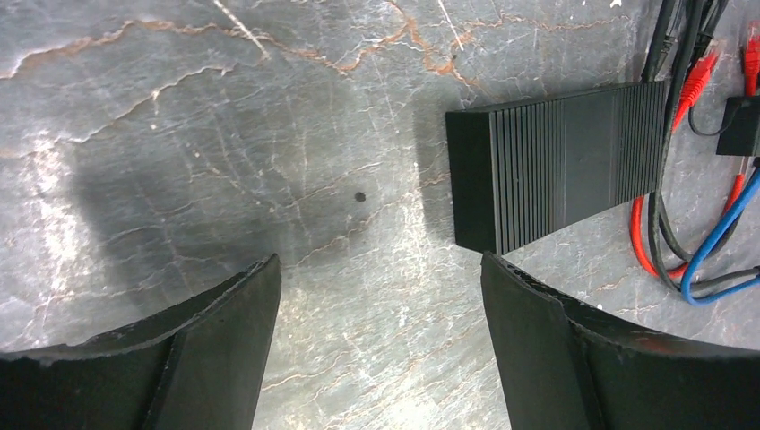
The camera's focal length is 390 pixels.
**whats the distance gripper tips -> the red plug at (697,80)
In centimeters, please. A rough figure will do.**
Roughly 25 centimetres

